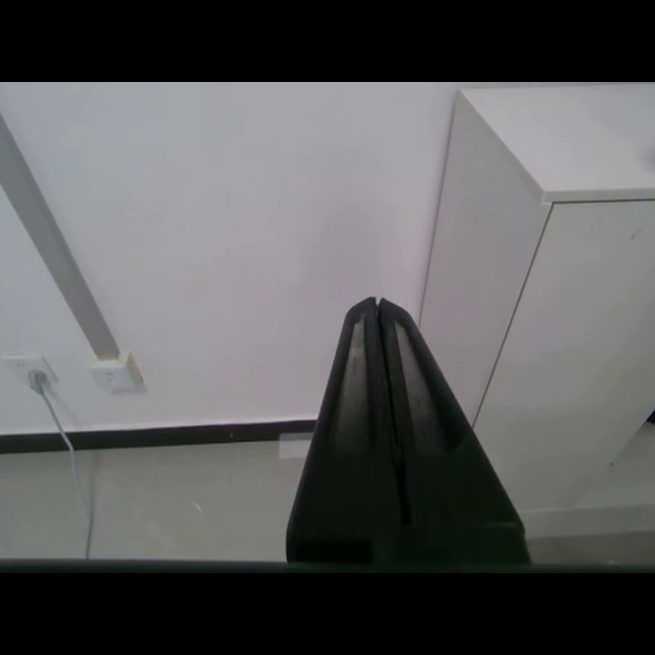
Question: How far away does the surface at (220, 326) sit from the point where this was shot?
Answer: 76.1 centimetres

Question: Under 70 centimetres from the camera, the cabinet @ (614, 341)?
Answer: yes

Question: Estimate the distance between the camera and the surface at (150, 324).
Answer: 75.1 centimetres

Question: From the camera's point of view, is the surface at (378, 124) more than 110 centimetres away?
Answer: no

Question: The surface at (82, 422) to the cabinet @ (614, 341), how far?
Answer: 96.4 centimetres

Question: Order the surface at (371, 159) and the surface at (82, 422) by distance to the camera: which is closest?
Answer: the surface at (371, 159)

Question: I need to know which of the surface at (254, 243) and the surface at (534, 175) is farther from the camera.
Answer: the surface at (254, 243)

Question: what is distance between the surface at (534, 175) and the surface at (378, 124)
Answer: 25.4 centimetres

